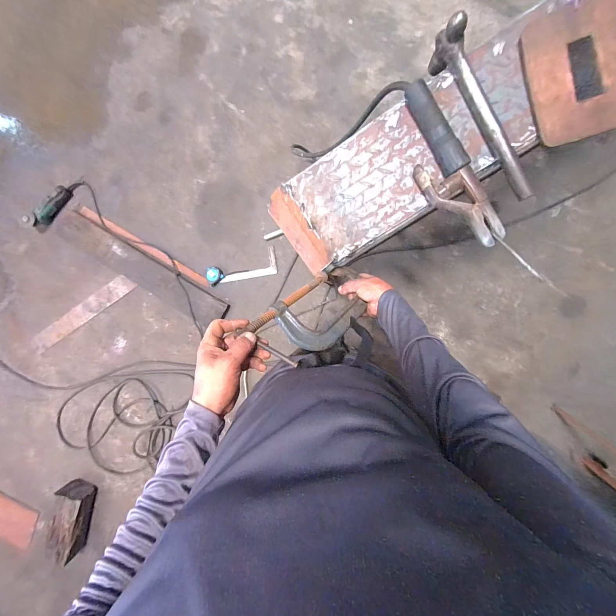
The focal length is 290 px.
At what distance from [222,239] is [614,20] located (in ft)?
4.400

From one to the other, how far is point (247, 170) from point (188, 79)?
49.8cm

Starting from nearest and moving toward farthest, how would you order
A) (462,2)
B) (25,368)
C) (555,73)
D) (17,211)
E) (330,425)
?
1. (330,425)
2. (555,73)
3. (462,2)
4. (17,211)
5. (25,368)

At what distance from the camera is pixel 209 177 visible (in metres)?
1.414

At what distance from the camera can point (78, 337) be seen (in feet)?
5.116

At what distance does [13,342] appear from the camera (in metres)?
1.680

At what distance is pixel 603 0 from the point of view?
48.3 centimetres

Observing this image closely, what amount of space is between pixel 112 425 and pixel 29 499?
804 mm

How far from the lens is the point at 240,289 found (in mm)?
1451

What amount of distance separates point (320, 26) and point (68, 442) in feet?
8.339

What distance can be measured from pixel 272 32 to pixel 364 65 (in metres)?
0.439

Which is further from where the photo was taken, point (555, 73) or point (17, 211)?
point (17, 211)

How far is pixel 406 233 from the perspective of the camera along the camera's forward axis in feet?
4.319

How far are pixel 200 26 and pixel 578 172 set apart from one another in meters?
1.779

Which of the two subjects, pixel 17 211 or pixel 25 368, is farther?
pixel 25 368

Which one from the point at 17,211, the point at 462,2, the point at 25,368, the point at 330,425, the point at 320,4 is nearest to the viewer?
the point at 330,425

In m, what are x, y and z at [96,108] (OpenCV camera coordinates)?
(-1.036, -0.973, 1.414)

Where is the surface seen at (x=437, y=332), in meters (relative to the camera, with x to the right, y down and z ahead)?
(0.597, 0.113, 1.330)

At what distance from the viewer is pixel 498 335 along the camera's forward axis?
1275 millimetres

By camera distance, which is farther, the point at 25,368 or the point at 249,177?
the point at 25,368

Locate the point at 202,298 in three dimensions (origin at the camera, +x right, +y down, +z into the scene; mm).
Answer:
(-532, -46, 1454)

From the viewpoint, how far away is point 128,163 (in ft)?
4.766

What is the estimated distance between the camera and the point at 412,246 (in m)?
1.286
